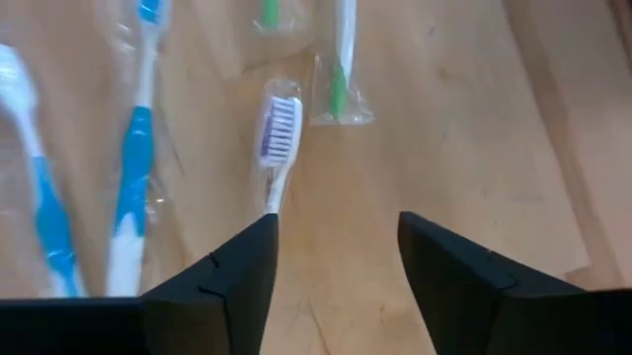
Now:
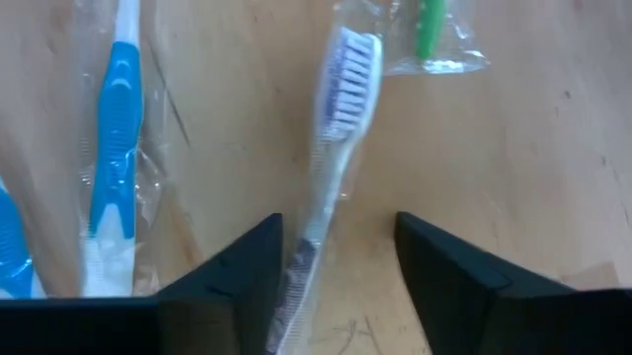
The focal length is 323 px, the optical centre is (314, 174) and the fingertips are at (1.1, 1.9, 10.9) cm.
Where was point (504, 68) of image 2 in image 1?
[393, 120]
